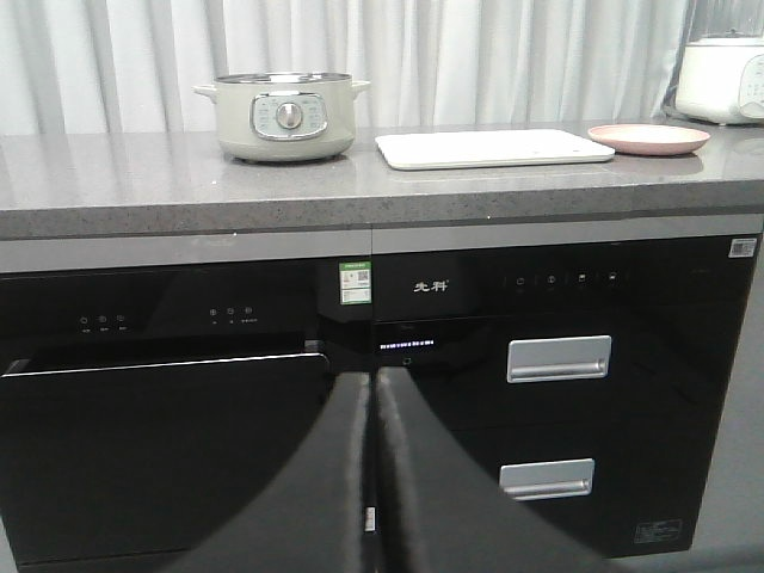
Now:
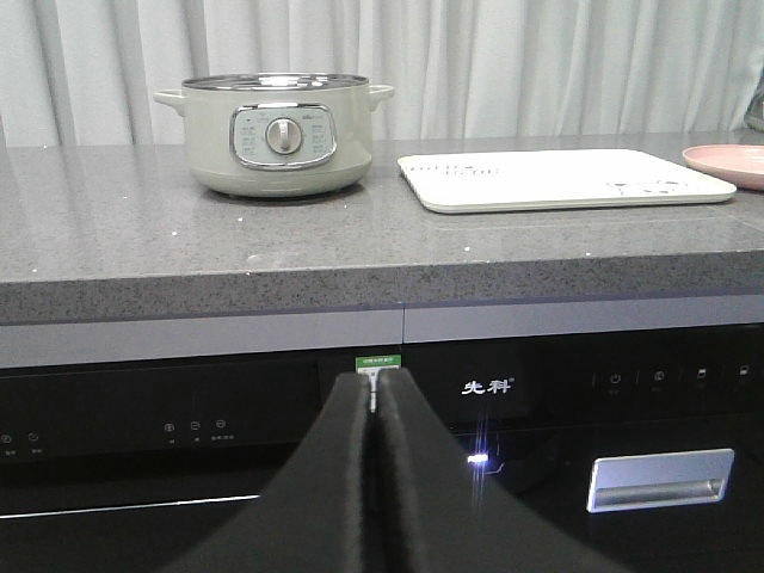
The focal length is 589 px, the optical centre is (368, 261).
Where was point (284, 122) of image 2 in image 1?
[289, 105]
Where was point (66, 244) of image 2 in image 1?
[140, 188]
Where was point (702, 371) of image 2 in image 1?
[582, 276]
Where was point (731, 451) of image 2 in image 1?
[609, 337]
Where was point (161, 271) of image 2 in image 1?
[209, 201]
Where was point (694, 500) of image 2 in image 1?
[586, 376]
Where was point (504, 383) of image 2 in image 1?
[442, 284]
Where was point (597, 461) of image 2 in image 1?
[511, 343]
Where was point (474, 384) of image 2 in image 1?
[422, 284]
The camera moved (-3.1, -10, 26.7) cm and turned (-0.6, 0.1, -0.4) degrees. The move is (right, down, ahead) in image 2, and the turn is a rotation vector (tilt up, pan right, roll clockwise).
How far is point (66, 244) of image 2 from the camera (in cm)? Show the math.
Match in image 1: (140, 188)
Lens distortion: small
Without the rotation = (140, 188) rotated by (0.6, -0.1, 0.4) degrees = (139, 180)
Parallax in x = 139 - 66 = 73 px
Pixels from centre = 139 - 368 = -229 px
Depth = (focal length · move right - pixels from centre · move ahead) / parallax = (589 · (-3.1) - (-229) · 26.7) / 73 = (-1825.9 - (-6114.3)) / 73 = 4288.4 / 73 = 58.7 cm
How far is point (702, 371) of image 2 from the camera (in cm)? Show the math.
Match in image 1: (582, 276)
Lens distortion: small
Without the rotation = (582, 276) rotated by (0.6, -0.1, 0.4) degrees = (581, 271)
Parallax in x = 581 - 702 = -121 px
Pixels from centre = 581 - 368 = 213 px
Depth = (focal length · move right - pixels from centre · move ahead) / parallax = (589 · (-3.1) - 213 · 26.7) / (-121) = (-1825.9 - 5687.1) / (-121) = -7513 / (-121) = 62.1 cm
